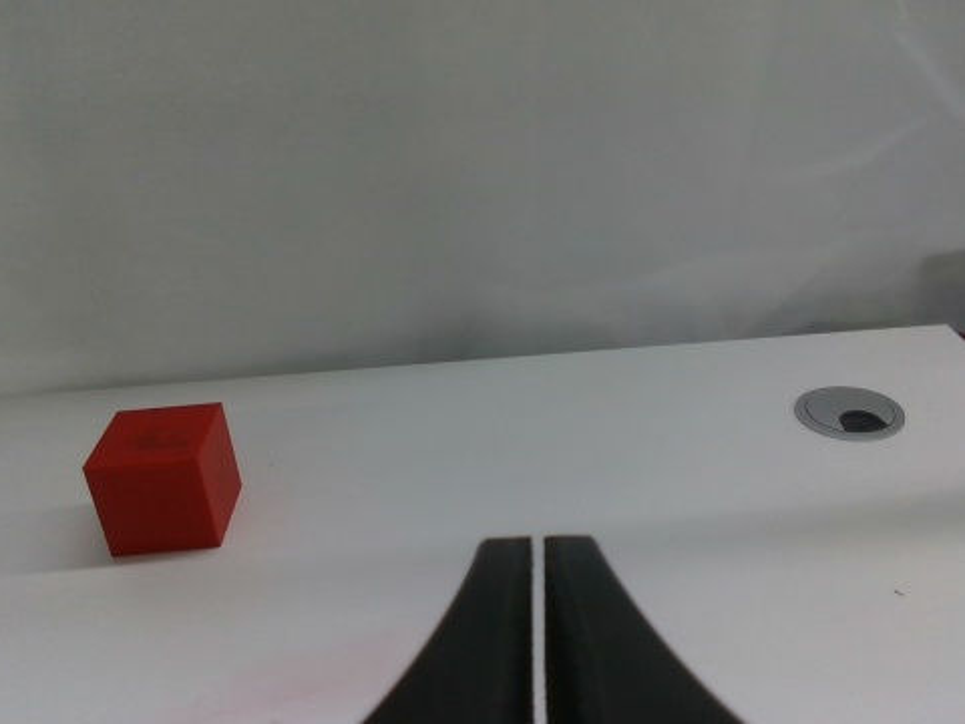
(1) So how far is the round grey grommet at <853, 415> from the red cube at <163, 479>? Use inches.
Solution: 13.9 in
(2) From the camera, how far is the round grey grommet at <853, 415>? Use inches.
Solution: 19.5 in
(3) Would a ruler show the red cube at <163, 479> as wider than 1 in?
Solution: Yes
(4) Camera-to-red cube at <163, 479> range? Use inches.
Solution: 16.1 in
